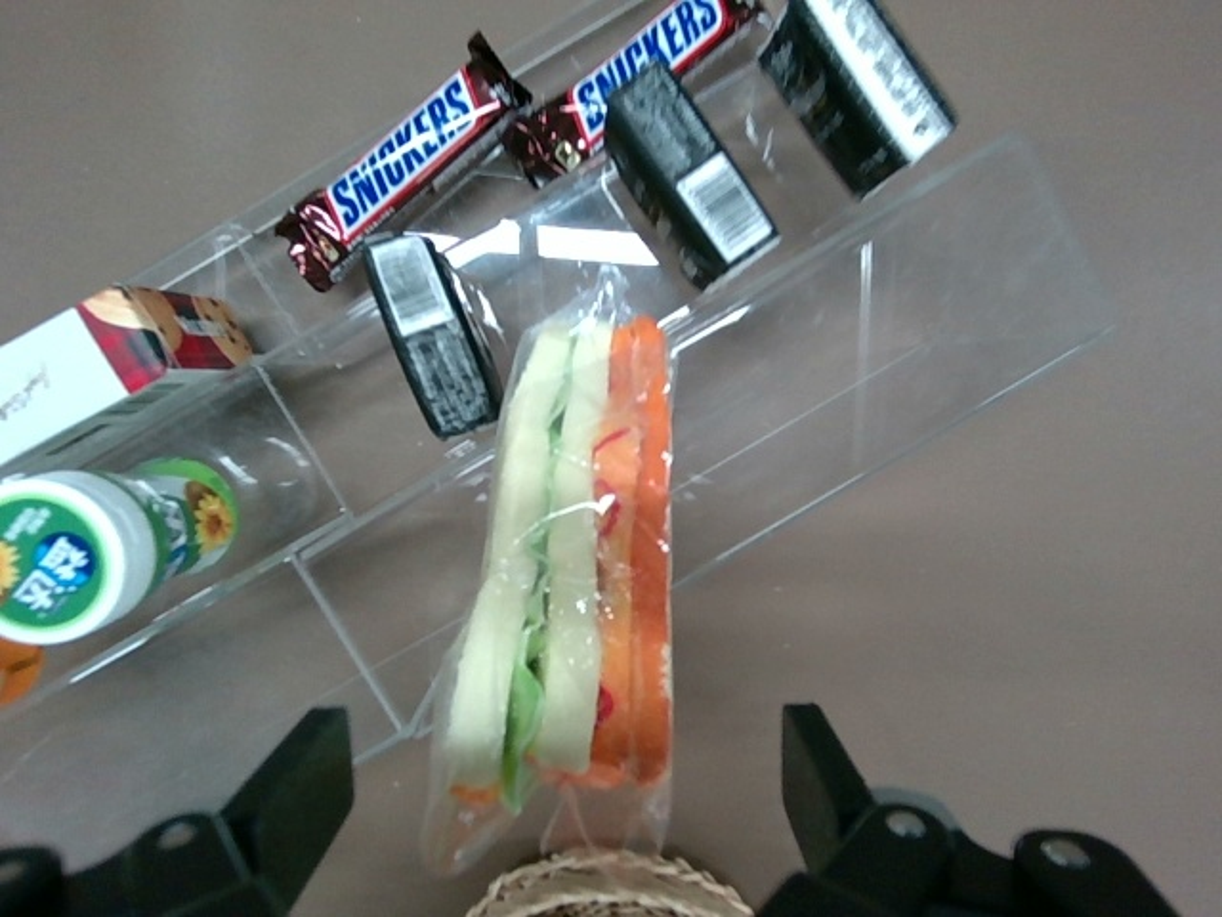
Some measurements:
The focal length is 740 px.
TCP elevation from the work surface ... 9.9 in
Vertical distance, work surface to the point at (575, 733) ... 9.7 in
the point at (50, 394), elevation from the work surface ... 4.4 in
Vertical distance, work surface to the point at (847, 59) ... 5.6 in
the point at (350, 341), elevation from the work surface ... 0.0 in
